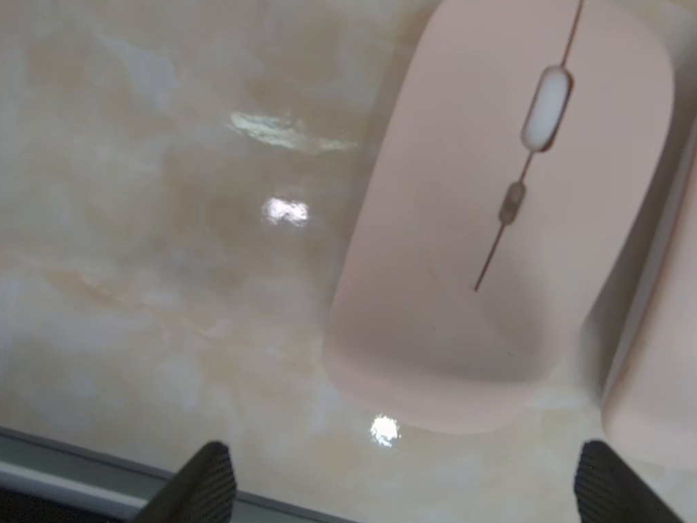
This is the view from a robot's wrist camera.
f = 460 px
Relative to my fingertips, how far to the side is the end pink mouse at (x=503, y=206)? In cm, please. Format: JSON Count right as positive. -> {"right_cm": 1.9}
How much up or down, in gripper terms, separates the jaws' aim from the end pink mouse at (x=503, y=206)? In cm, please. Format: JSON Use signs: + is down. -> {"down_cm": -4.6}
